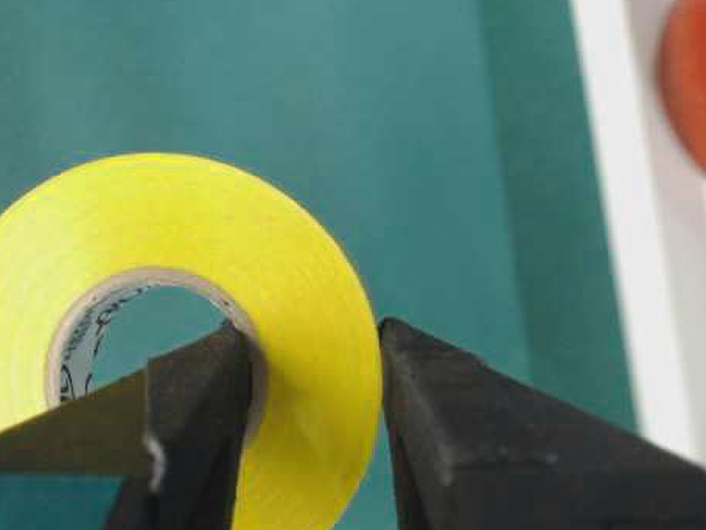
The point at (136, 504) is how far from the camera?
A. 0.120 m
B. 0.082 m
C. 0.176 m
B. 0.082 m
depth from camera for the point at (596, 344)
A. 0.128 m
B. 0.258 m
B. 0.258 m
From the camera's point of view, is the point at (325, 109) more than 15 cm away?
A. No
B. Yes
B. Yes
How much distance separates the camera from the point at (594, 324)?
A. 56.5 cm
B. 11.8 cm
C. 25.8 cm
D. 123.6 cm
C. 25.8 cm
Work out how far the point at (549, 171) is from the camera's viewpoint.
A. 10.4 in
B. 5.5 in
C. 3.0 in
A. 10.4 in
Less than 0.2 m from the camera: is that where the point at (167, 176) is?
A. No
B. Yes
B. Yes
